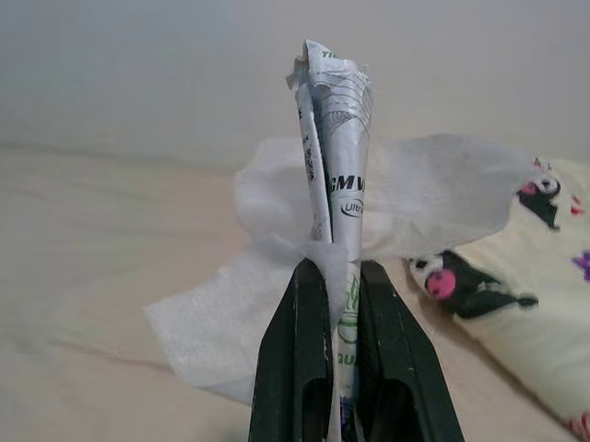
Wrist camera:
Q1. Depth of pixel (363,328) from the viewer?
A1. I'd estimate 78 millimetres.

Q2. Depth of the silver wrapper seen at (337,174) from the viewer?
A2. I'd estimate 100 millimetres.

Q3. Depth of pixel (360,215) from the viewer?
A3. I'd estimate 96 millimetres.

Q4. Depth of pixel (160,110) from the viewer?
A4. I'd estimate 862 millimetres.

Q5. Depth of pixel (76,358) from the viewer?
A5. I'd estimate 383 millimetres.

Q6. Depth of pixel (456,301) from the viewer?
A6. I'd estimate 432 millimetres.

